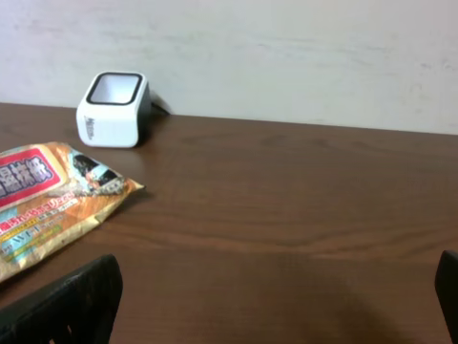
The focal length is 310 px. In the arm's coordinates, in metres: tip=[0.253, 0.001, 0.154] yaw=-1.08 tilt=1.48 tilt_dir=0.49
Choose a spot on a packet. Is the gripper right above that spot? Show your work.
Packet: pixel (29, 210)
Going straight down, the gripper lands: below the picture
Error right in the picture: about -0.223 m
Error up in the picture: about 0.162 m
Picture right, in the arm's axes = (cos(yaw), sin(yaw)) = (cos(-1.08), sin(-1.08)) = (0.471, -0.882)
Picture up, in the arm's axes = (-sin(yaw), cos(yaw)) = (0.882, 0.471)
Move = error right * picture right + error up * picture up = -0.223 * (0.471, -0.882) + 0.162 * (0.882, 0.471) = (0.038, 0.273) m
Goal = tip + move = (0.253, 0.001) + (0.038, 0.273) = (0.291, 0.274) m
Distance to move = sqrt(0.038^2 + 0.273^2) = 0.276 m
Lined up (within 0.02 m)? 0.276 >= 0.02, so no
